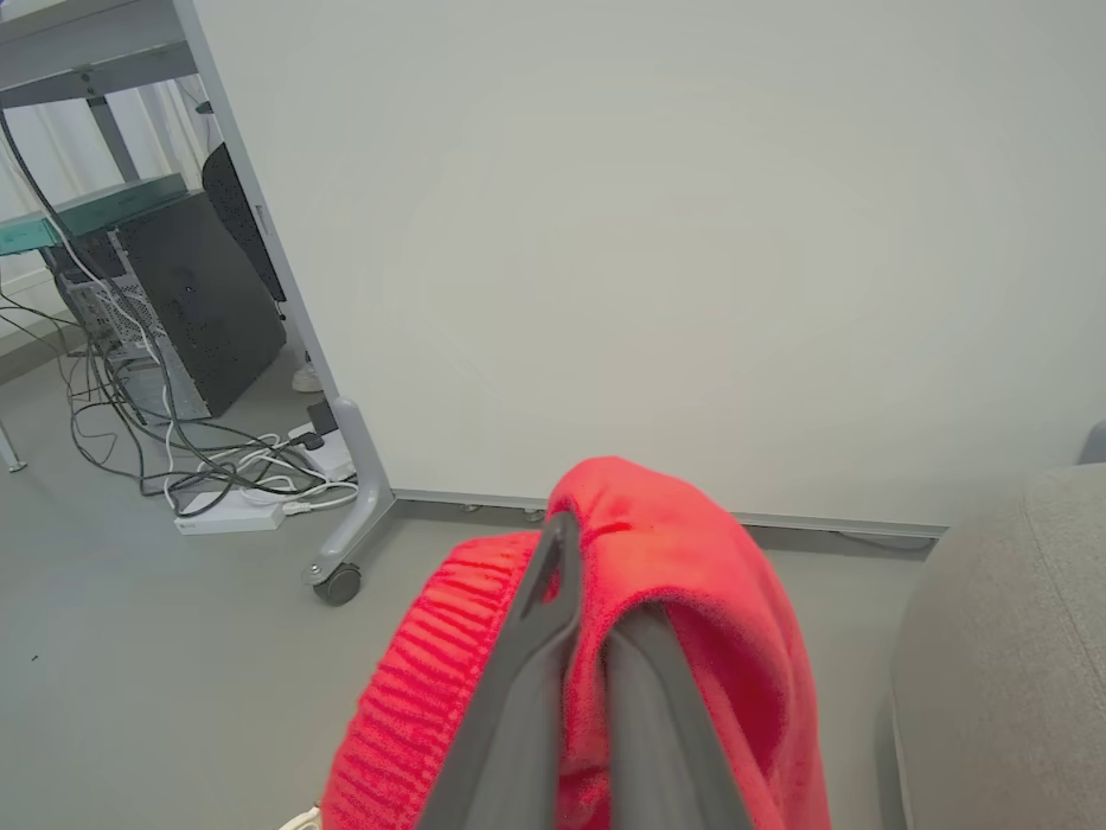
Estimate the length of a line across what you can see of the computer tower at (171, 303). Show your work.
Actual span ≈ 47.0 cm
Edge pixels: (118, 222), (234, 398)
Span in pixels = √((234 − 118)² + (398 − 222)²) = 211 px
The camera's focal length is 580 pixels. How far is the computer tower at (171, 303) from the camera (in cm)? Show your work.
Distance from the camera = focal length × actual span ÷ span in pixels = 580 × 47.0 ÷ 211 = 129.2 cm
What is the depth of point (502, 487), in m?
0.880
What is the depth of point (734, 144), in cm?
54.3
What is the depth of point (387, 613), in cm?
82.7
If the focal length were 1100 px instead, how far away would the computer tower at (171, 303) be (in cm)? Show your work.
Distance from the camera = focal length × actual span ÷ span in pixels = 1100 × 47.0 ÷ 211 = 245.0 cm
